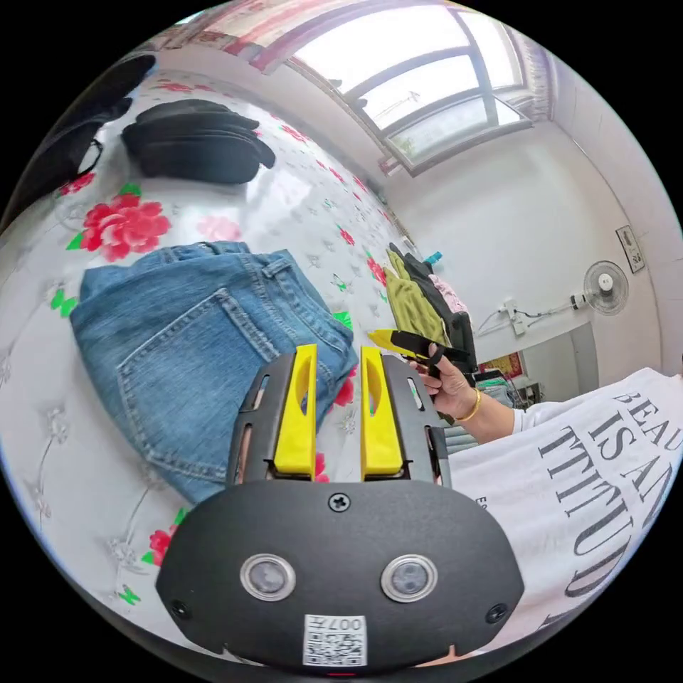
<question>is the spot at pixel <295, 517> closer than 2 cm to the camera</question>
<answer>nope</answer>
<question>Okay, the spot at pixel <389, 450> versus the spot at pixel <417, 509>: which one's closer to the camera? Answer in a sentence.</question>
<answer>Comparing the spot at pixel <389, 450> with the spot at pixel <417, 509>, the nearer to the camera is the spot at pixel <417, 509>.</answer>
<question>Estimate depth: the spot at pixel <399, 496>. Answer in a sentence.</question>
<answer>The z-distance from the camera to the spot at pixel <399, 496> is 4.6 cm.</answer>
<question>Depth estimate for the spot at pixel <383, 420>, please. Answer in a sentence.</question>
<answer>The camera is separated from the spot at pixel <383, 420> by 7.7 cm.</answer>
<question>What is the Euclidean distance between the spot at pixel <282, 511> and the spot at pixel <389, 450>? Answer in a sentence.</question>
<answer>The actual distance between the spot at pixel <282, 511> and the spot at pixel <389, 450> is close to 4.1 cm.</answer>
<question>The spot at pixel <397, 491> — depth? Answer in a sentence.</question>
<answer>The spot at pixel <397, 491> is at a depth of 4.7 cm.</answer>
